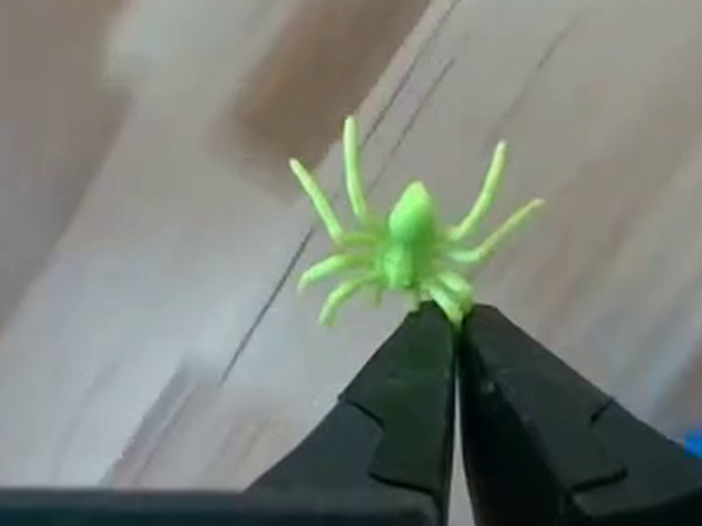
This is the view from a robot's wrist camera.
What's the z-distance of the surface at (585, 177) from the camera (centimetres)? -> 14.3
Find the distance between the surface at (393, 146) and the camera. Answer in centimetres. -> 14.0
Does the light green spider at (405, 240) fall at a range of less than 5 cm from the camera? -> No.
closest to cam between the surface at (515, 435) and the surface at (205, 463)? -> surface at (515, 435)
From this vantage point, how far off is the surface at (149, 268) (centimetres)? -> 14.5
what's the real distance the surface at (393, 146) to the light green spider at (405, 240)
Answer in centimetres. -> 2.7
